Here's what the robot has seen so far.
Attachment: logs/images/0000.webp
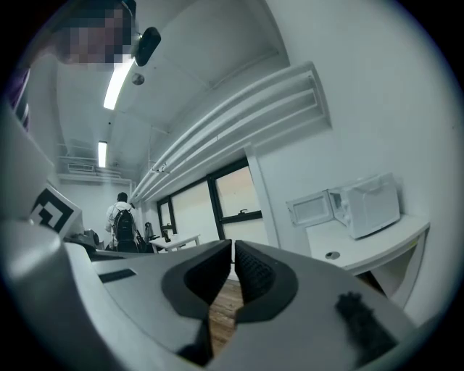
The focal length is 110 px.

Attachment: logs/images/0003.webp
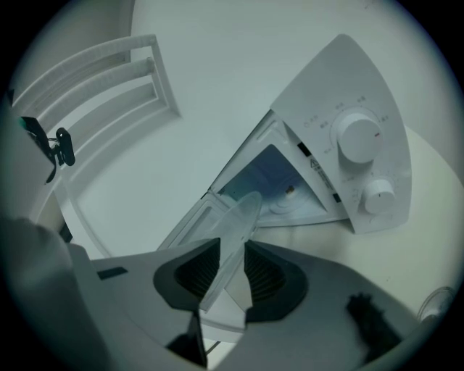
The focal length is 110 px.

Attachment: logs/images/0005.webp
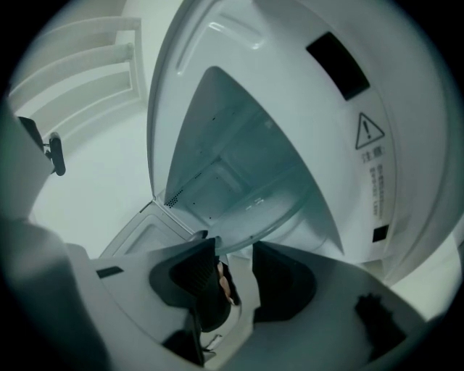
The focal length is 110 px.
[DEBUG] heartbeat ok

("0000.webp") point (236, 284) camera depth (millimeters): 1181
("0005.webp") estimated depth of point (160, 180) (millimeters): 137
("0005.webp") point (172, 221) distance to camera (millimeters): 238
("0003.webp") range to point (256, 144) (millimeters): 160
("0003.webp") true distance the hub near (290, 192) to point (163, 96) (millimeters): 1064
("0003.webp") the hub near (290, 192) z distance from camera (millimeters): 344
